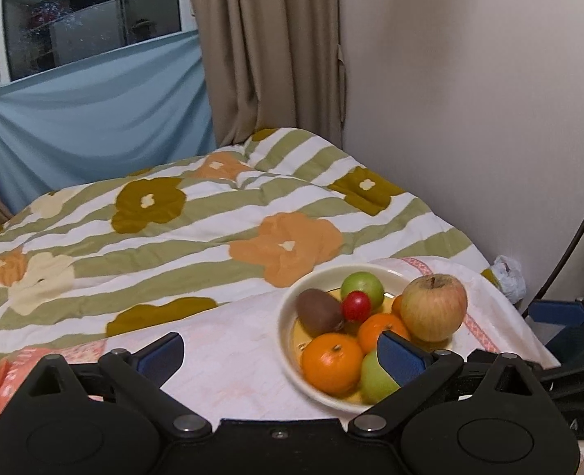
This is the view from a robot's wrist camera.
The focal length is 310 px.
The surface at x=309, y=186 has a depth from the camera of 90.6 centimeters.
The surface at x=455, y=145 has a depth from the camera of 89.3 centimeters.
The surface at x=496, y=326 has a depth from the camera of 32.5 centimeters.
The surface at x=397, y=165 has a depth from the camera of 119.4 centimeters.
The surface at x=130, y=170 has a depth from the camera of 129.0 centimeters.
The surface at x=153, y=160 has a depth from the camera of 132.5 centimeters.
